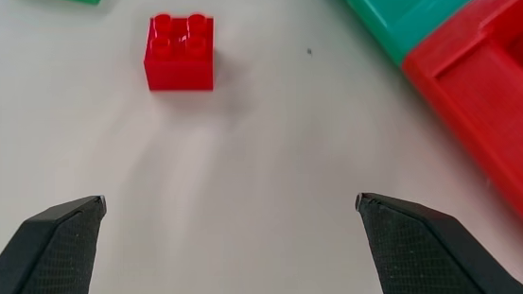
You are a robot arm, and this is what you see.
With the gripper opened to 0.5 inches, will the red brick at column 180, row 50 fit between the fingers? (Y/N)

N

